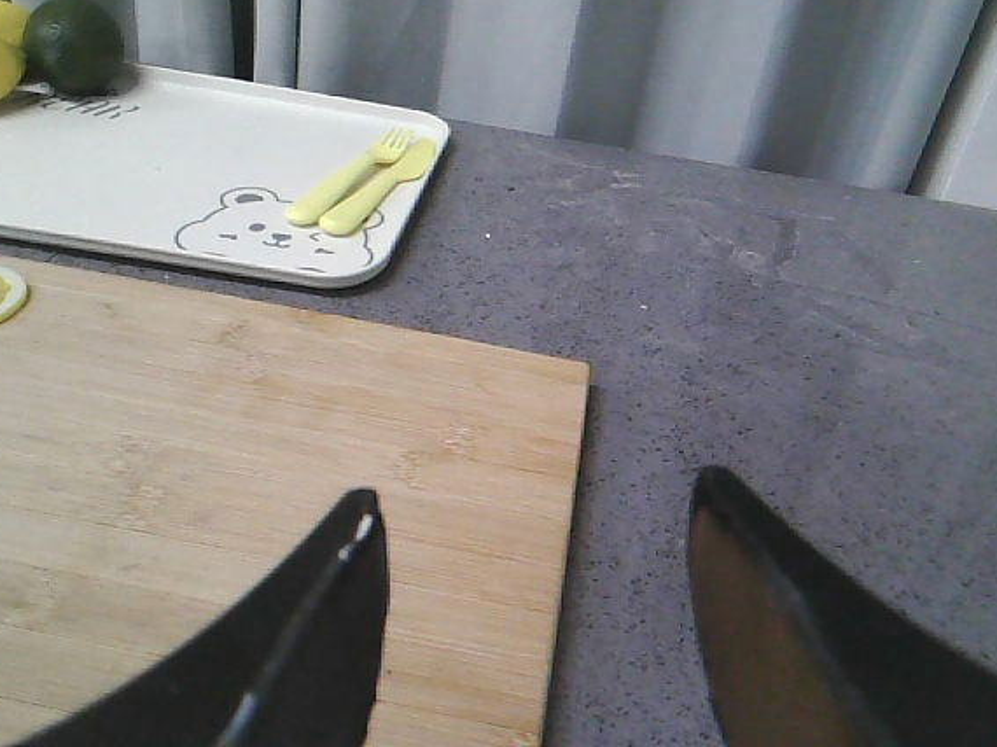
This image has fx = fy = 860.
How far to the left or right of where the gripper is pointing is the wooden cutting board at (170,432)?
Options: left by 15 cm | right by 15 cm
Answer: left by 15 cm
What distance separates the wooden cutting board at (170,432) from the camera?
Options: 36 cm | 62 cm
Answer: 36 cm
whats the distance gripper tips -> the lemon at (2,301)
Options: 19 cm | 38 cm | 78 cm
Answer: 38 cm
